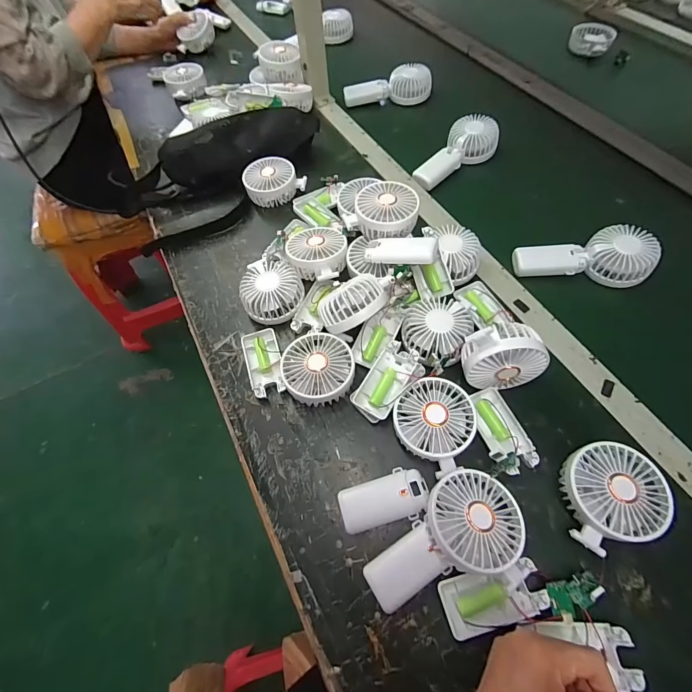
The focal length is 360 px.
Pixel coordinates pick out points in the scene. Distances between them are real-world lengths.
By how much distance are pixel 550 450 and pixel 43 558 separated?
1456 mm

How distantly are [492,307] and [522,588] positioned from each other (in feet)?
1.034

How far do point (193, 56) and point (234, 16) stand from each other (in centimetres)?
29.1

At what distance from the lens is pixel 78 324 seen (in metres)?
1.535

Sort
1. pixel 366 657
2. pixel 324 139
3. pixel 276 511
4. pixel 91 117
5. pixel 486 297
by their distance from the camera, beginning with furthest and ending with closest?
pixel 91 117 > pixel 324 139 > pixel 486 297 > pixel 276 511 > pixel 366 657

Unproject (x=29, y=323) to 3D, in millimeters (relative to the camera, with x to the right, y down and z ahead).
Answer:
(-1380, -99, 1559)

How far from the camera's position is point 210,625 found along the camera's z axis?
0.965 m

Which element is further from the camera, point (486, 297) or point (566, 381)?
point (486, 297)

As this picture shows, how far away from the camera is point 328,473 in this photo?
40.6 centimetres

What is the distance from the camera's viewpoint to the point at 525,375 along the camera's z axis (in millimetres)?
412

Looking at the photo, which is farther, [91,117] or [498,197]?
[91,117]

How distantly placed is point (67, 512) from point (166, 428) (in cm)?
38.2

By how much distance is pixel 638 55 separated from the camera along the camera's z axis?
2.727ft

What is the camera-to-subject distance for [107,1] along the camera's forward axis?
0.729 metres

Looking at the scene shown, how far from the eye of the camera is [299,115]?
0.655 metres

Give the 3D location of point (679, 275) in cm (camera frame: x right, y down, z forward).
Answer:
(54.6, -11.6, 58.5)

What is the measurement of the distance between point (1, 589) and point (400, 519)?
1403 mm

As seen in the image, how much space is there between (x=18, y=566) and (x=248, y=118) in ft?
4.715

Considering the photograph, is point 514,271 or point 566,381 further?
point 514,271

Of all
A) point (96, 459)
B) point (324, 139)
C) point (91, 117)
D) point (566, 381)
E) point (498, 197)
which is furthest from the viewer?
point (96, 459)

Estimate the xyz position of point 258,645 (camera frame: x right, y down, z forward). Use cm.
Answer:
(-23.0, 78.9, 94.2)

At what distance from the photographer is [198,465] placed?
1.147 m

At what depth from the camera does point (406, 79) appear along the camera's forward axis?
0.764 m
